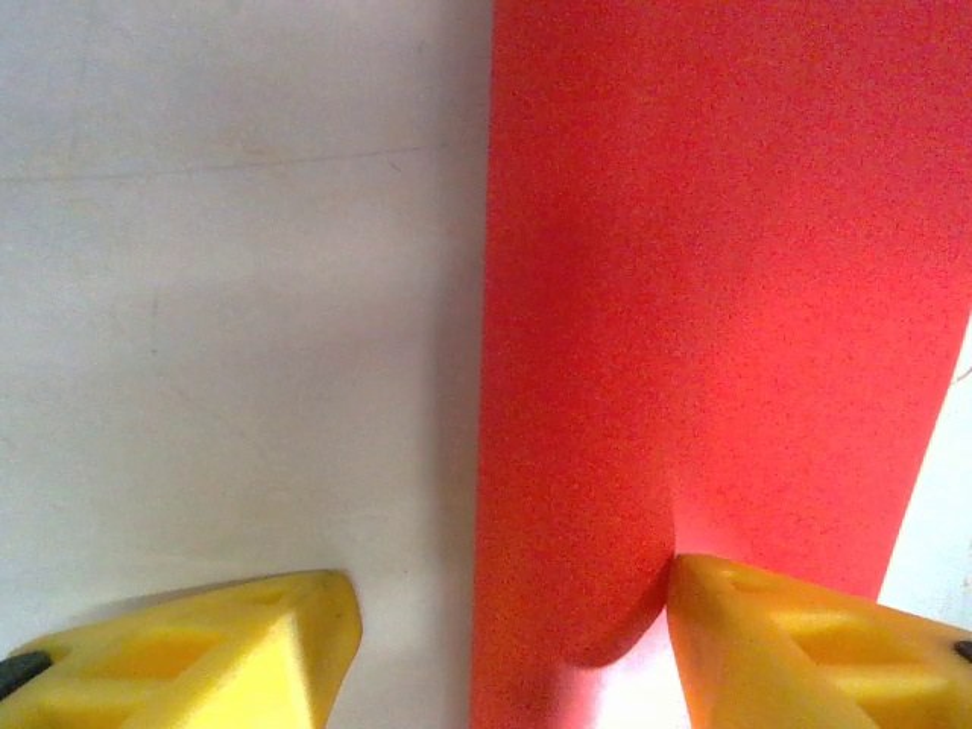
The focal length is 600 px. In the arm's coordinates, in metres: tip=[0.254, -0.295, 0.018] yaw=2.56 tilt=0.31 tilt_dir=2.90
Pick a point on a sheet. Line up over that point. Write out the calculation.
Sheet: pixel (714, 304)
Spot straight below the gripper: (496, 585)
Offset right in the picture ~ 0.031 m
Offset up in the picture ~ 0.044 m
Picture right, in the arm's axes = (cos(yaw), sin(yaw)) = (cos(2.56), sin(2.56)) = (-0.836, 0.549)
Picture up, in the arm's axes = (-sin(yaw), cos(yaw)) = (-0.549, -0.836)
Move = offset right * picture right + offset up * picture up = 0.031 * (-0.836, 0.549) + 0.044 * (-0.549, -0.836) = (-0.050, -0.020) m
Goal = tip + move = (0.254, -0.295) + (-0.050, -0.020) = (0.204, -0.315) m
Distance to move = sqrt((-0.050)**2 + (-0.020)**2) = 0.054 m
Already lined up (within 0.02 m)? 0.054 >= 0.02, so no
